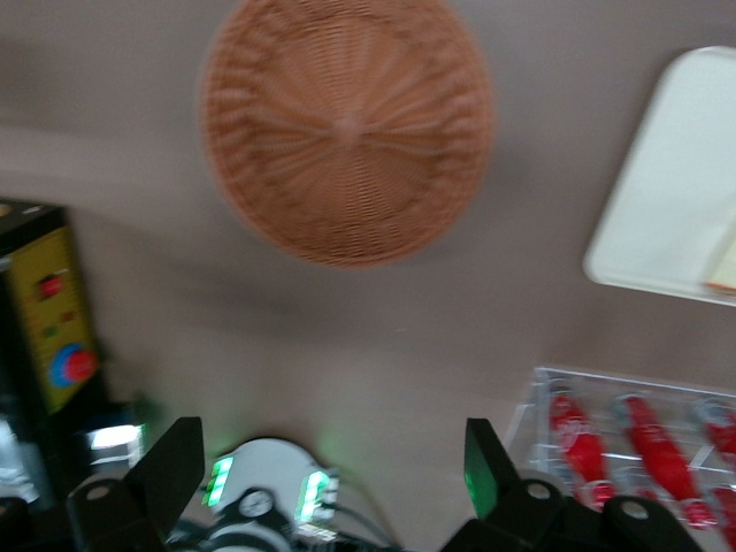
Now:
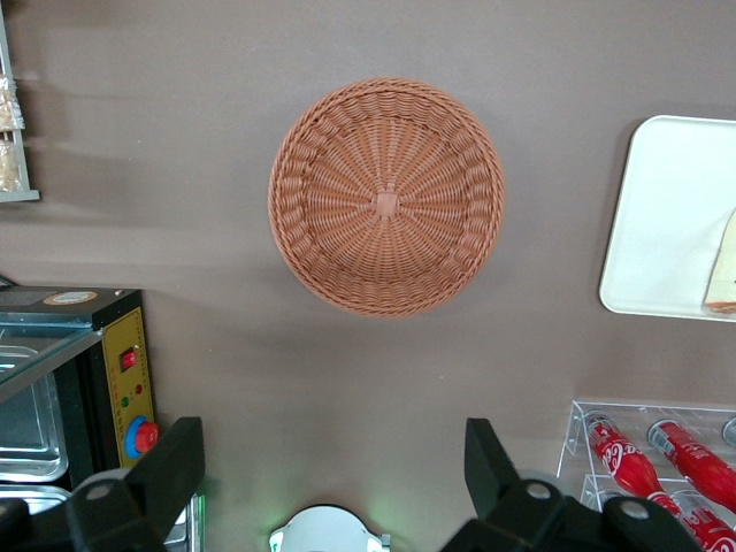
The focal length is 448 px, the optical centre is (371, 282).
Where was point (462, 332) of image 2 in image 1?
[428, 286]
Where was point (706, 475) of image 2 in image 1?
[659, 458]
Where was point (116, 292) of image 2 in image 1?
[33, 209]
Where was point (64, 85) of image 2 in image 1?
out of view
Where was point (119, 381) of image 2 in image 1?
[38, 310]
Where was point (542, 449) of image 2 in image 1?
[498, 408]
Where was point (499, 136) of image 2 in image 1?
[498, 56]
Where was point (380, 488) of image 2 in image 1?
[328, 428]
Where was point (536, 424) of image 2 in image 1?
[496, 385]
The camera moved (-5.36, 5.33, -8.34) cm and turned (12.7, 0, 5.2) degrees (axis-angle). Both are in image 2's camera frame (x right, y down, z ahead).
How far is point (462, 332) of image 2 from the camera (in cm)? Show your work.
Match in image 1: (428, 286)
Lens distortion: small
Without the rotation = (428, 286) rotated by (-12.7, 0, -5.2) degrees = (434, 382)
Shift in y = 382 - 332 = 50 px
Pixels from centre = 382 - 282 = 100 px
Depth = (focal length × move down - pixels from centre × move ahead) / shift = (448 × 5.33 - 100 × (-8.34)) / 50 = (2387.84 - (-834)) / 50 = 3221.84 / 50 = 64.4 cm
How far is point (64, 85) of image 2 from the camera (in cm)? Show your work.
Match in image 1: out of view, so can't triangulate
Estimated depth ≈ 57.9 cm
